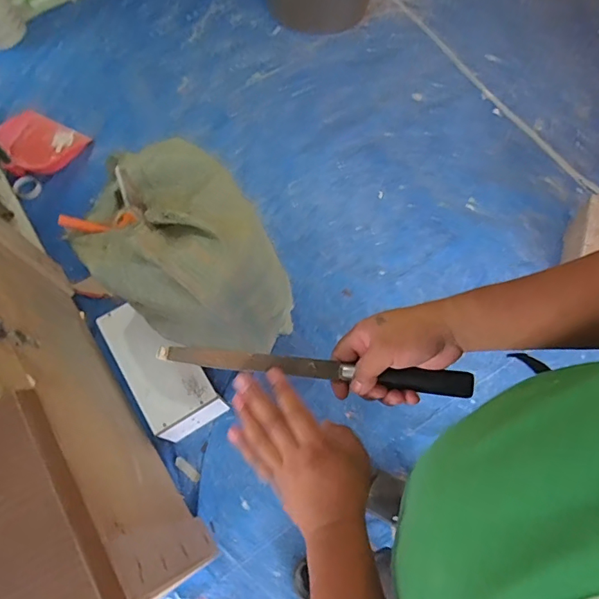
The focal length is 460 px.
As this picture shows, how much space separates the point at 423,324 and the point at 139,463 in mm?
837

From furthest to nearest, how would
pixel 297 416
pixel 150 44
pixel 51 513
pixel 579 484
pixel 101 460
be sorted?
pixel 150 44
pixel 101 460
pixel 51 513
pixel 297 416
pixel 579 484

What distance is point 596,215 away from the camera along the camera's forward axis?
4.310 ft

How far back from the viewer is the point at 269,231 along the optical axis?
1.579 metres

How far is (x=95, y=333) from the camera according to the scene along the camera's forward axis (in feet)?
4.441

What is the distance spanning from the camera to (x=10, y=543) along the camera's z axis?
55.3 centimetres

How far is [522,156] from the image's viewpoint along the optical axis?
163.9 cm

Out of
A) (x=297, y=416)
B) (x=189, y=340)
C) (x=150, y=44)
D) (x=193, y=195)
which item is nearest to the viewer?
(x=297, y=416)

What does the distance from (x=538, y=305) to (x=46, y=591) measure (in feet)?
2.006

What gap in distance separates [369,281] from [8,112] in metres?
1.538

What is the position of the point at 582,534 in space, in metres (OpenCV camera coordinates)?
(0.133, 0.110, 0.205)

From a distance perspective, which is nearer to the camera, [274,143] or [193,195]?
[193,195]

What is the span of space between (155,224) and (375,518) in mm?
914

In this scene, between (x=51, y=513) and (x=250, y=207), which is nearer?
(x=51, y=513)

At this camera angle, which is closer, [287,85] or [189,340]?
[189,340]

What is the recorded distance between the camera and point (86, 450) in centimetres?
84.3

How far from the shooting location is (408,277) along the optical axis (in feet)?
4.898

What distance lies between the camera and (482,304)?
404mm

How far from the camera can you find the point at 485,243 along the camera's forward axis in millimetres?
1514

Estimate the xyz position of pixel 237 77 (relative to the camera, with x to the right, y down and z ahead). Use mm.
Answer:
(-236, -860, 1868)

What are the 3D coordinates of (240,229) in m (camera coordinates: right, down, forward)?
(-0.121, -0.145, 0.988)

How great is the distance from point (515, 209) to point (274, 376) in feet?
4.585

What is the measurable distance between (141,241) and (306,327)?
673mm
